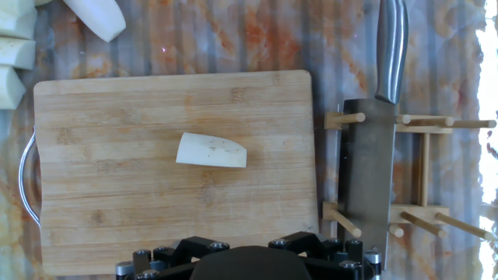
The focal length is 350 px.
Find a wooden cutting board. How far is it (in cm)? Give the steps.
Position in the image: (130, 201)
Endpoints: (41, 179), (314, 166)
Apparent size = √((314 - 41)² + (179 - 166)²) = 273 px
Physical size ≈ 33.1 cm
Distance from the camera = focal length · physical size / apparent size = 350 · 33.1 / 273 = 42.4 cm
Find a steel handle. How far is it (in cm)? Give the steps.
Position in the image: (393, 15)
Endpoints: (377, 50), (405, 52)
Apparent size = √((405 - 377)² + (52 - 50)²) = 28 px
Physical size ≈ 2.8 cm
Distance from the camera = focal length · physical size / apparent size = 350 · 2.8 / 28 = 35.0 cm
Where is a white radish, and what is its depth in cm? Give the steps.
Position in the image: (205, 150)
Endpoints: (179, 147), (246, 153)
Apparent size = √((246 - 179)² + (153 - 147)²) = 67 px
Physical size ≈ 7.8 cm
Distance from the camera = focal length · physical size / apparent size = 350 · 7.8 / 67 = 40.7 cm
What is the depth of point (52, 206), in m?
0.427
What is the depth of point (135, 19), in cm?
44.2
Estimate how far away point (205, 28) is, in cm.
44.4
